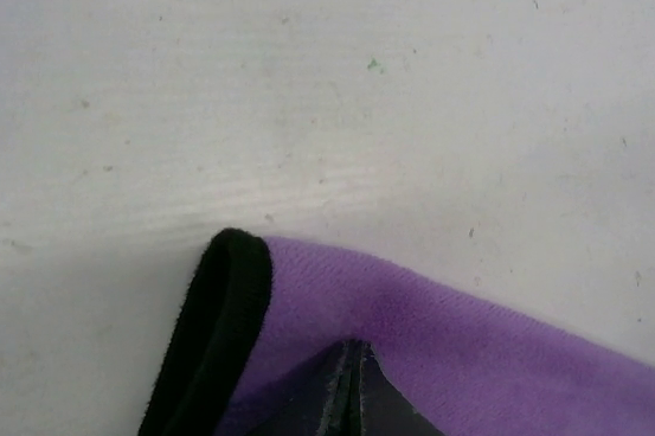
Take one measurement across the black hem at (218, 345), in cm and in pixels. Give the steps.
Real size ≈ 2.1 cm
Endpoints: (175, 330), (247, 356)
Apparent size = sqrt((247 - 175)^2 + (356 - 330)^2) = 77 px
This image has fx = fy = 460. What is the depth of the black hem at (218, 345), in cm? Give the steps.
Depth = focal length * real size / apparent size = 460 * 2.1 / 77 = 12.5 cm
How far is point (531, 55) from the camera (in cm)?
19.2
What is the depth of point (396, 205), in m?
0.163
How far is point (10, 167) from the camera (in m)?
0.115
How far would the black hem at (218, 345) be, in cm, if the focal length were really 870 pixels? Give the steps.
Depth = focal length * real size / apparent size = 870 * 2.1 / 77 = 23.7 cm
